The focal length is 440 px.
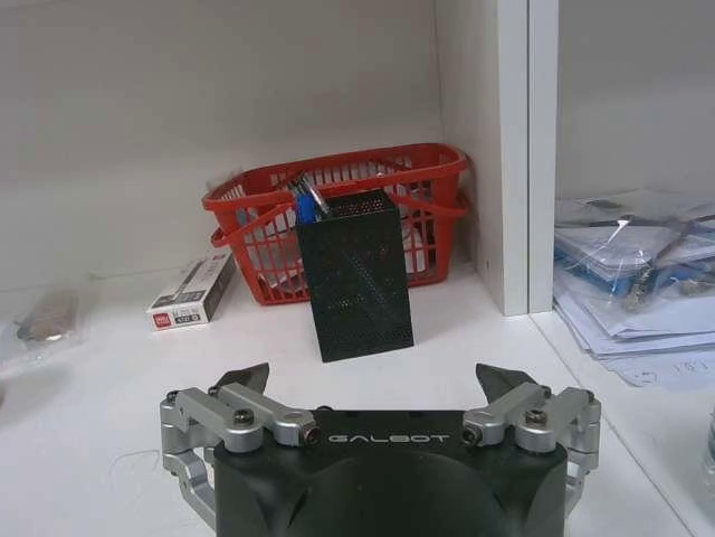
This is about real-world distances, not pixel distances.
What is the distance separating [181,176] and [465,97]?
35.9cm

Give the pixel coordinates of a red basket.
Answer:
[335, 184]

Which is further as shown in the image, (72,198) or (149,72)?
(72,198)

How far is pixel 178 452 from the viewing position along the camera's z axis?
163 millimetres

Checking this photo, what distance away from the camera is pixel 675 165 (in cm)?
54.0

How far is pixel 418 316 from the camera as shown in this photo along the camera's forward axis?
380 millimetres

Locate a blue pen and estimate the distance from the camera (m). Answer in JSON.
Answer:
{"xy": [304, 209], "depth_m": 0.306}

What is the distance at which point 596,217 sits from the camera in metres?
0.408

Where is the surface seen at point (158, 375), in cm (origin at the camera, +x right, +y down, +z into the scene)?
(-15.9, 8.4, 35.6)

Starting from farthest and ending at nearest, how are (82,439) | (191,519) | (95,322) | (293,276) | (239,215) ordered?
(95,322), (293,276), (239,215), (82,439), (191,519)

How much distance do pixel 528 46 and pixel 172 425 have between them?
29.6cm

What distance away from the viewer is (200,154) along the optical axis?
0.543 m

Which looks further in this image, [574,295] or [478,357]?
[574,295]

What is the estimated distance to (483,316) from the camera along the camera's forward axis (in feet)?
1.193

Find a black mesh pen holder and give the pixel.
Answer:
(359, 275)

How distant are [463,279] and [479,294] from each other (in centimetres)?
3.8

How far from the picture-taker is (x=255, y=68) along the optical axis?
1.656 ft

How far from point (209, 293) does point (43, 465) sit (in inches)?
8.05

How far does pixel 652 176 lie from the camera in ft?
1.792

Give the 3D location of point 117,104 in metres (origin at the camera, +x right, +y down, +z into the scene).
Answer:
(-0.281, -0.202, 0.522)
